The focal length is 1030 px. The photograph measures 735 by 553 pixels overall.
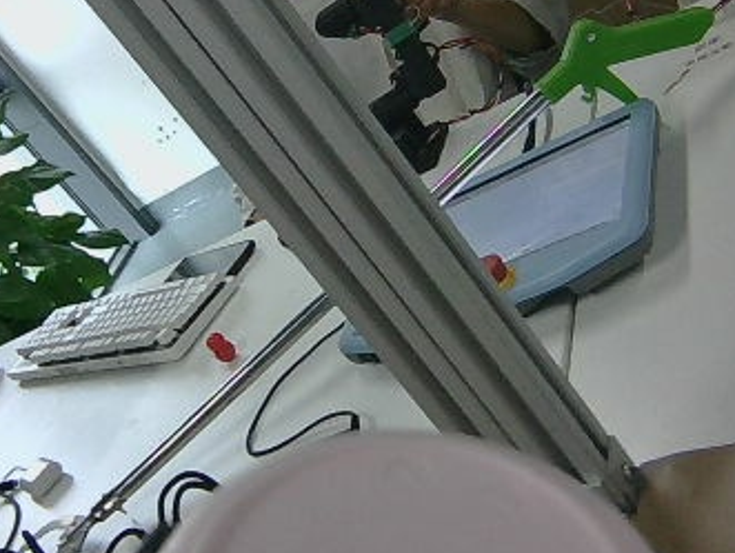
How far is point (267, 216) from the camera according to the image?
0.45m

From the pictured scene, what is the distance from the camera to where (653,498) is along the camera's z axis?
51.5 cm

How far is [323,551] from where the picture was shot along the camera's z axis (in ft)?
0.40

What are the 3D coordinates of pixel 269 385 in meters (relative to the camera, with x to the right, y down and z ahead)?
(-0.095, 0.105, 1.014)

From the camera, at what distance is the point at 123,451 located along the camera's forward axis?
1103 mm

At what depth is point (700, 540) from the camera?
48.6 centimetres

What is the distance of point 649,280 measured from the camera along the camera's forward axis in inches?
30.84

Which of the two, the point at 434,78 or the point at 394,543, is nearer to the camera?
the point at 394,543

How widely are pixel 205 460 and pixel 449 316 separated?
1.847ft

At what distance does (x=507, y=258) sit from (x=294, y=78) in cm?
47.5

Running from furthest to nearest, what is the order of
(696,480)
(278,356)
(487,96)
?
(487,96)
(278,356)
(696,480)

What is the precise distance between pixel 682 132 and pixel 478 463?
831mm

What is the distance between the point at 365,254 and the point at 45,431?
938 millimetres

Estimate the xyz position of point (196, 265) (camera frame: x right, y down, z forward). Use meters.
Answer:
(-0.228, -0.015, 1.369)

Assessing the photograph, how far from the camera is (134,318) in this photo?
1.30 metres

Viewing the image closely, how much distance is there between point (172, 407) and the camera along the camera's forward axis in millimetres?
1111

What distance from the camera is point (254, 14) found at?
397 millimetres

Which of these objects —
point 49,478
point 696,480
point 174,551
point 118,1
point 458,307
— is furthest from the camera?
point 49,478

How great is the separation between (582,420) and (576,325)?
287 millimetres

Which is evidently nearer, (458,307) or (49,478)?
(458,307)

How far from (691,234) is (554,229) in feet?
0.36

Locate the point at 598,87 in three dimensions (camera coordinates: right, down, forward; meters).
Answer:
(0.221, -0.181, 0.994)

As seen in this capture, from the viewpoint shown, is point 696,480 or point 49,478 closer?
point 696,480
